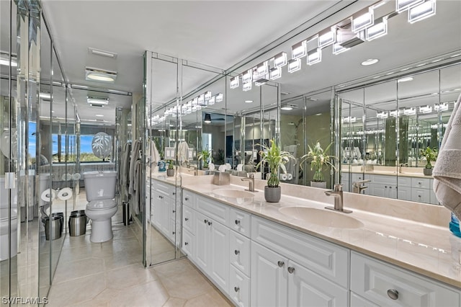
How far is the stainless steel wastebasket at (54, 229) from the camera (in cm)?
262.1
